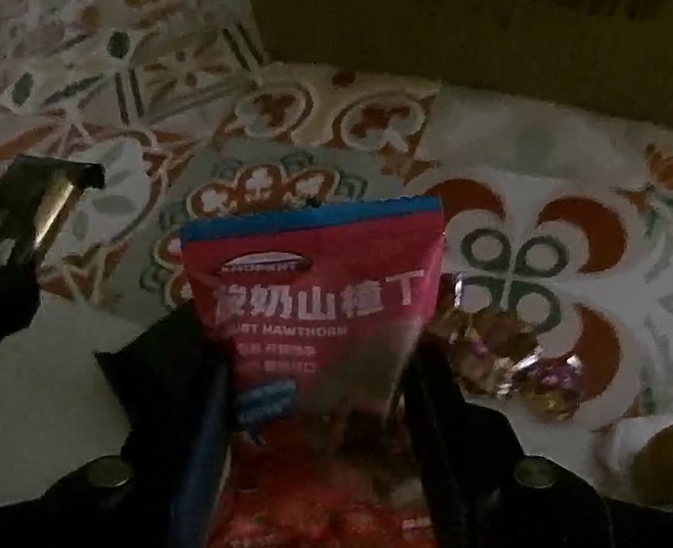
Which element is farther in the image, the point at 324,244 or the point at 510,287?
the point at 510,287

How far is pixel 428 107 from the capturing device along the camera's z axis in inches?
9.84

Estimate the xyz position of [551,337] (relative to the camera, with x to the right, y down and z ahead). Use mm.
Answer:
(64, 20, 173)

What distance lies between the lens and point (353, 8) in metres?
0.243

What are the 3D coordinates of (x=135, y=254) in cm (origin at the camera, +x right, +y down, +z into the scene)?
(-7.5, -0.6, 21.9)

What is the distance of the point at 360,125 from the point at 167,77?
4.67 inches

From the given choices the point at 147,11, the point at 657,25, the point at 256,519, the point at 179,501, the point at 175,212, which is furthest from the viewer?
the point at 147,11

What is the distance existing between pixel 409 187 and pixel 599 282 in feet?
0.256

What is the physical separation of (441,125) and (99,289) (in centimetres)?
14.9

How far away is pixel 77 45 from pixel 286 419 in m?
0.330

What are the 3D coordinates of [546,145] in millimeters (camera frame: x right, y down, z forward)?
(83, -49, 224)

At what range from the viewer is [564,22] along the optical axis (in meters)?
0.205

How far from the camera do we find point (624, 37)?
0.647ft

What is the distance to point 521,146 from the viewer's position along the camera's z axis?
0.744 feet

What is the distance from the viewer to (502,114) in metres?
0.239

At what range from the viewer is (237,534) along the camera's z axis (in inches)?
4.33

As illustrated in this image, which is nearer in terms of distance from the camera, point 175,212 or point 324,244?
point 324,244

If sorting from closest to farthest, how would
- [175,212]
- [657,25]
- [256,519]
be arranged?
[256,519] < [657,25] < [175,212]

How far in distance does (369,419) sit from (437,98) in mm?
173

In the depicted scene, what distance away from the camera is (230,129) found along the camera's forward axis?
0.850ft

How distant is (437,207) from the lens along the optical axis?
0.119 metres

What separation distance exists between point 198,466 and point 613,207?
0.571 ft

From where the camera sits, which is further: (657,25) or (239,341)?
(657,25)
